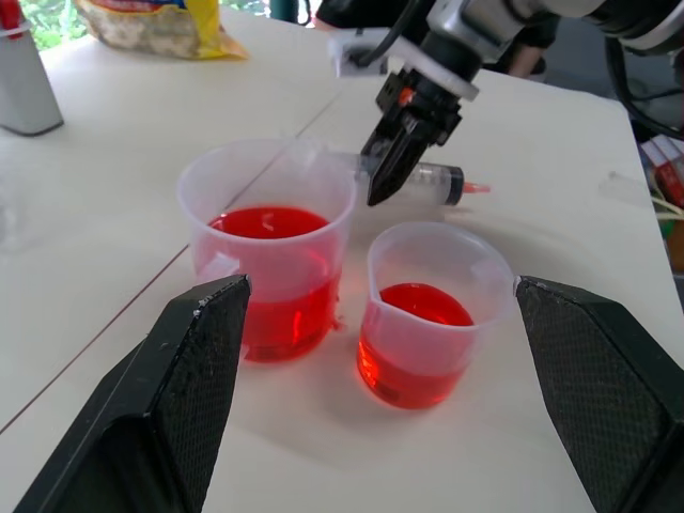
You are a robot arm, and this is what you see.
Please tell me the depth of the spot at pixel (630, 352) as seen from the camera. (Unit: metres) 0.065 metres.
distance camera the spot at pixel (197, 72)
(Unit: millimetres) 536 millimetres.
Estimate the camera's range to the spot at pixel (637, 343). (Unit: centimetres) 6.7 centimetres.
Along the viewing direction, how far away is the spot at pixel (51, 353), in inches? 10.0 inches.
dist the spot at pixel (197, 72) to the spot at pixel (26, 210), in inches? 11.5 inches.
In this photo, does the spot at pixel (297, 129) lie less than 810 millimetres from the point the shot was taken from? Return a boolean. True
